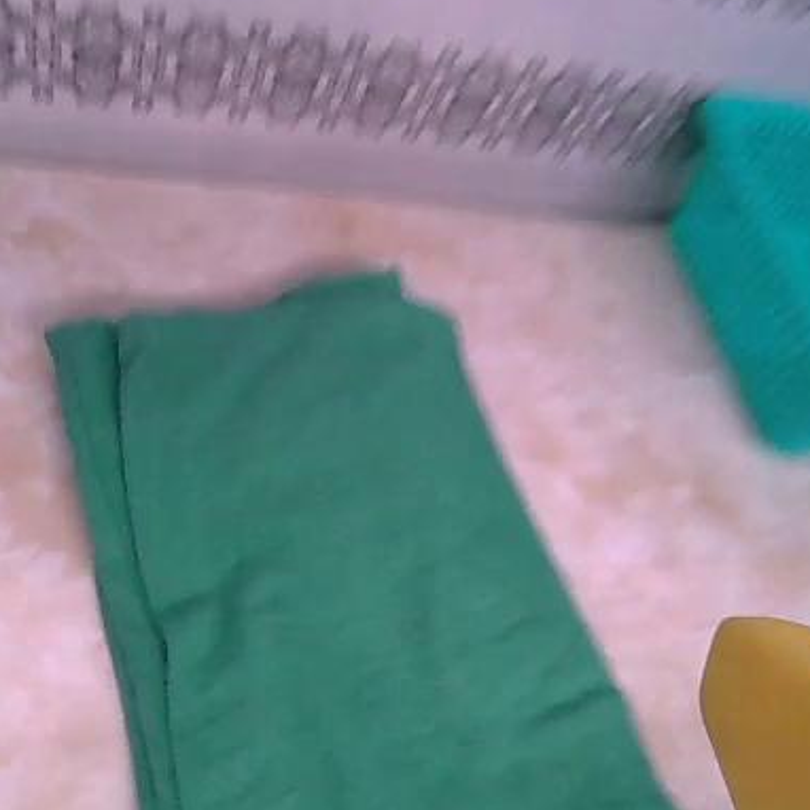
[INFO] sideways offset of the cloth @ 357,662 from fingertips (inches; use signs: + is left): -1.3
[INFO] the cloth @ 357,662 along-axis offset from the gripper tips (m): 0.221
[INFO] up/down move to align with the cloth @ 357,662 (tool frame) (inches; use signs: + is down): 9.3
